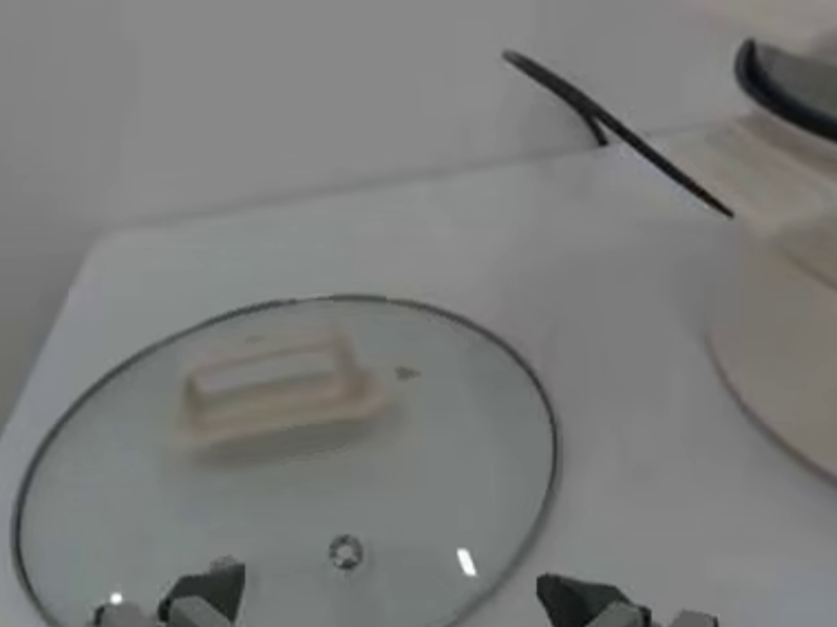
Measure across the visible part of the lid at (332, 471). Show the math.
Actual size ≈ 27.8 cm
Edge pixels: (30, 467), (556, 475)
Size in pixels = sqrt((556 - 30)^2 + (475 - 467)^2) = 526 px
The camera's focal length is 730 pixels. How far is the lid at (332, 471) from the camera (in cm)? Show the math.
Depth = focal length * actual size / size in pixels = 730 * 27.8 / 526 = 38.6 cm
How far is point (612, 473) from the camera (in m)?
0.339
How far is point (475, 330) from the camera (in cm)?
43.6
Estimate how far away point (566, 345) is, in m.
0.417
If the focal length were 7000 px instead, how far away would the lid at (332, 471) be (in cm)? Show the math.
Depth = focal length * actual size / size in pixels = 7000 * 27.8 / 526 = 370.0 cm
